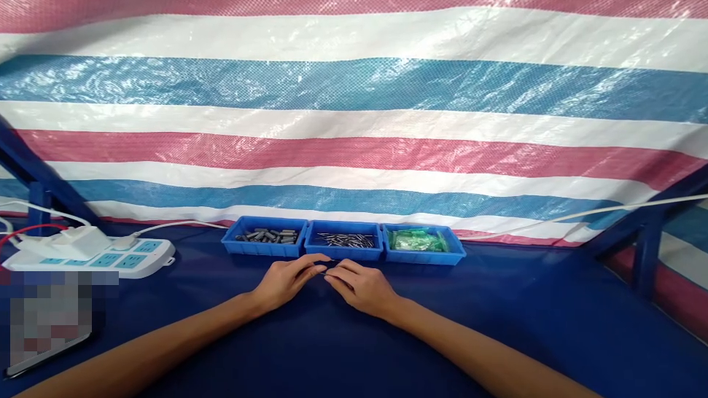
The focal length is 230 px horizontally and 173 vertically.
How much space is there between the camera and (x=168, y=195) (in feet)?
1.41

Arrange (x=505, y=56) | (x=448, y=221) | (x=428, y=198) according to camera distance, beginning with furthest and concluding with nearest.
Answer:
(x=448, y=221) > (x=428, y=198) > (x=505, y=56)

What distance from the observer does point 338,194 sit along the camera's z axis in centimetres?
44.5

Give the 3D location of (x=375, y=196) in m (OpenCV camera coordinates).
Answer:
(0.041, -0.007, 0.448)

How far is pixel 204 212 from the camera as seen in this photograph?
18.58 inches

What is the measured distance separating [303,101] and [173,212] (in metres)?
0.41

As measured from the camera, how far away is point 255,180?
0.41 metres

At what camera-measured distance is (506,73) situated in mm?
302

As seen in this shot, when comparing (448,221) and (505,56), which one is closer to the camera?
(505,56)

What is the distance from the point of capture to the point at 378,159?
39.5cm

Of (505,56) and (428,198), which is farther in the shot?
(428,198)

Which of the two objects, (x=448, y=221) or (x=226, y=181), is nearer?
(x=226, y=181)

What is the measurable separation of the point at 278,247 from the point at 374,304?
0.21 m

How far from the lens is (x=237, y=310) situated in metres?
0.29

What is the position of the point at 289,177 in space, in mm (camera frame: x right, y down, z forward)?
(-120, -54, 415)

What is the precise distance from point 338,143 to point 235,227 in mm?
300

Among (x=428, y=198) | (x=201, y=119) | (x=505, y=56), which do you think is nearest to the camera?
(x=505, y=56)

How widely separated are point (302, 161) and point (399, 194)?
0.20 meters

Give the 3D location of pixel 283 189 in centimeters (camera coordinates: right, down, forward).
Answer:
(-14.0, -2.6, 44.7)

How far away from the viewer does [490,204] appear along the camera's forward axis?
469 mm

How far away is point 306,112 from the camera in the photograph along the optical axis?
31.5 cm

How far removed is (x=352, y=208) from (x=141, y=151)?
1.326ft

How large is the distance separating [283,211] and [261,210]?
0.152 feet
